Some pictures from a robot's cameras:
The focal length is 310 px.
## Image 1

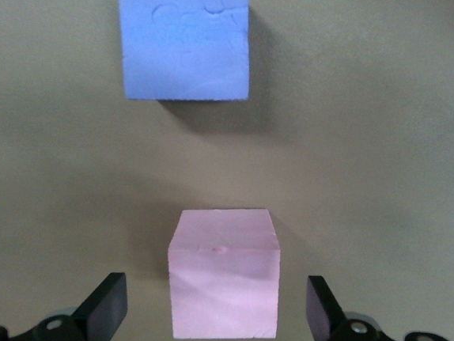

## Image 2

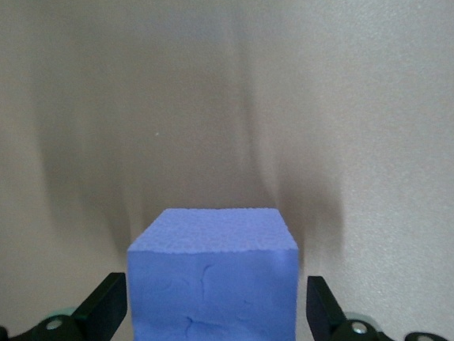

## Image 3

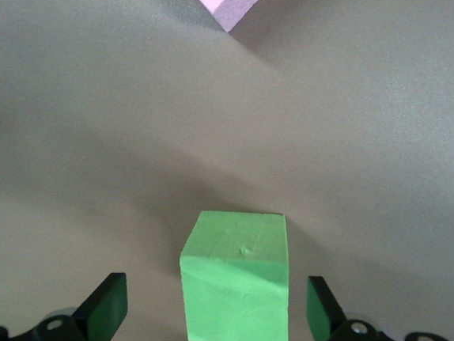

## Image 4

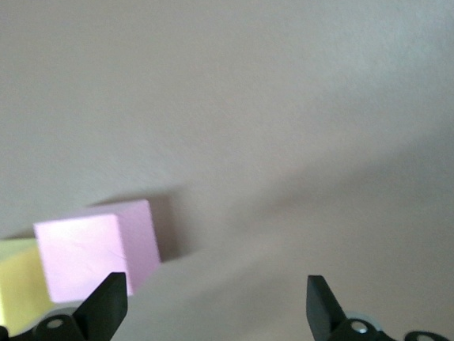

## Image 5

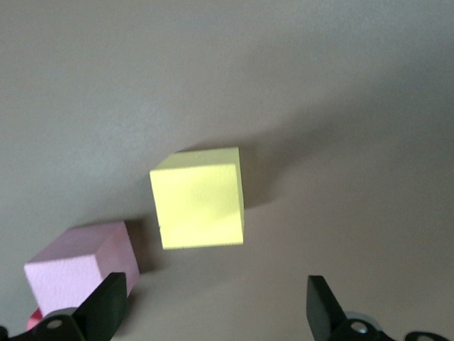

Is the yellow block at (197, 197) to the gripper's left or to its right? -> left
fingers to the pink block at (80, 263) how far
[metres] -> about 0.132 m
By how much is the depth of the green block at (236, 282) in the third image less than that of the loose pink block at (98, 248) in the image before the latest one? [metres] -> 0.047 m
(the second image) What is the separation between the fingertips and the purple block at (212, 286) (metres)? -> about 0.065 m
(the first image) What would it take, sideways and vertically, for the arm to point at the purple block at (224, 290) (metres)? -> 0.004 m right, 0.002 m up
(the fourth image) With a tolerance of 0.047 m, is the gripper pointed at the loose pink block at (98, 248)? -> no
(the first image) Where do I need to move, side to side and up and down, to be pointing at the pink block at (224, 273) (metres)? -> 0.004 m right, 0.012 m up
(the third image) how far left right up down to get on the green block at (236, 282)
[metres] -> 0.010 m right, 0.003 m up
